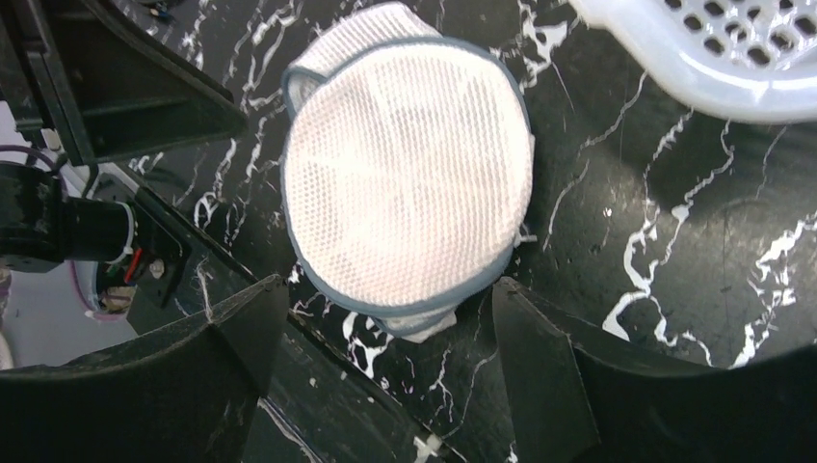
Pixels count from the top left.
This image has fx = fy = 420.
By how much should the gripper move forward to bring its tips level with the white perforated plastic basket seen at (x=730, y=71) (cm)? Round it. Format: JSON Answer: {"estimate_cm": 2}
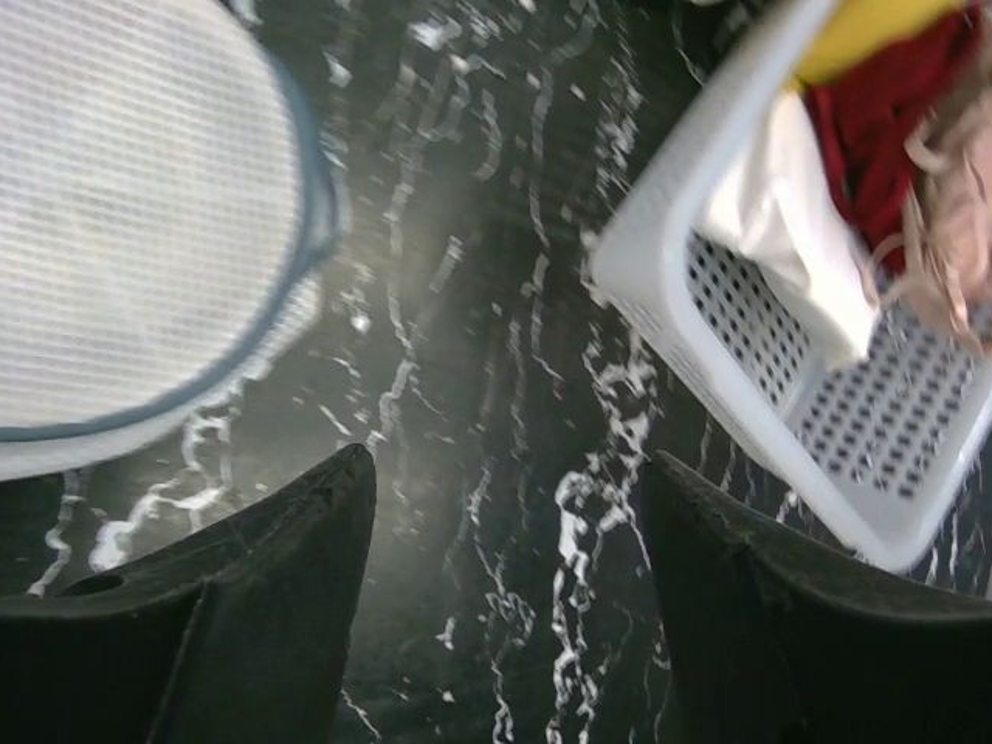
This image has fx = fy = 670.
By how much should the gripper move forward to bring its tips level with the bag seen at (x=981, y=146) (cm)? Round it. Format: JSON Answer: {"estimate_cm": 23}
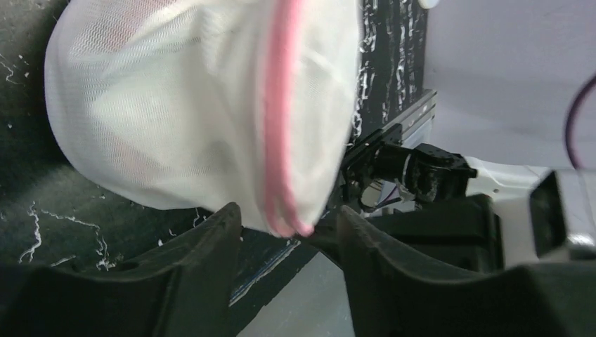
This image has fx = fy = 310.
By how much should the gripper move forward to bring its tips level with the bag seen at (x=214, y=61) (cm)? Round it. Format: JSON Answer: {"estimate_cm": 5}
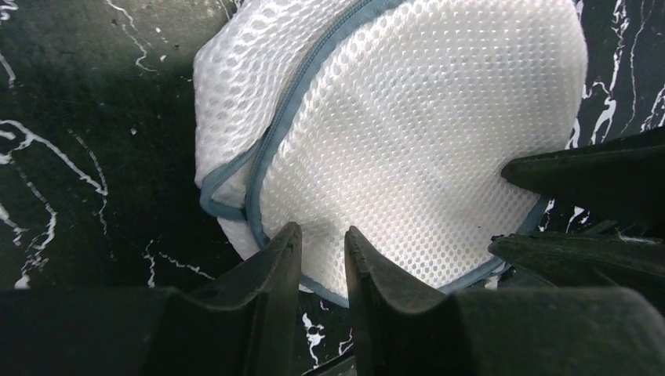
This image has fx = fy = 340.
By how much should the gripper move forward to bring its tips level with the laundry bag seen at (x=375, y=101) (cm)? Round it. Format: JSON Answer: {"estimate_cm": 3}
